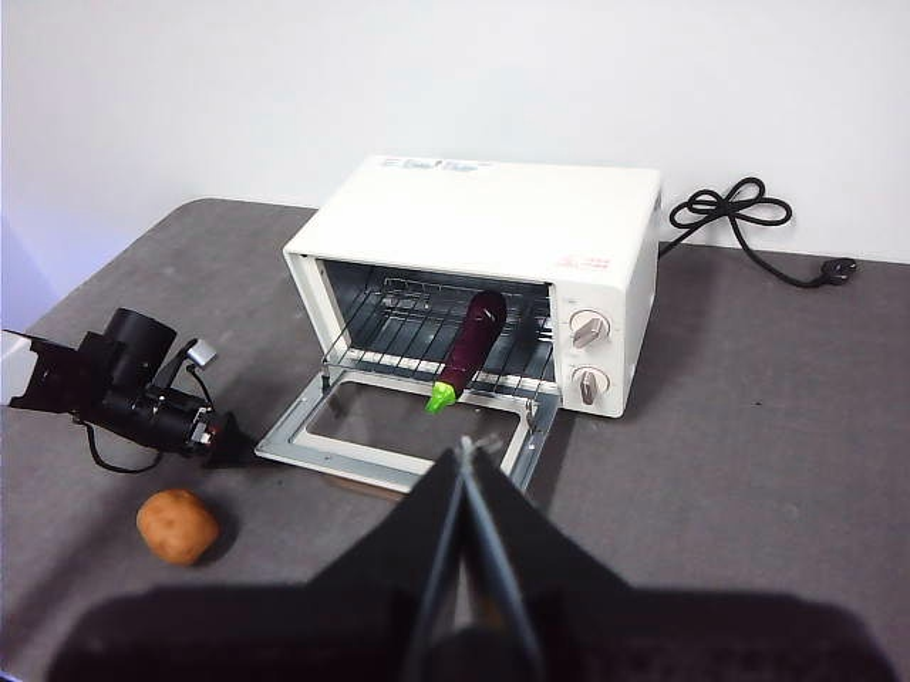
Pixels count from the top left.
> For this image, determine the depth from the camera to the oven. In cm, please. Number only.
66.5
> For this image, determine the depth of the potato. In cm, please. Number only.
61.5
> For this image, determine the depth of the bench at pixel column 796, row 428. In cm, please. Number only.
66.9
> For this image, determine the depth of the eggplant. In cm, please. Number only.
65.7
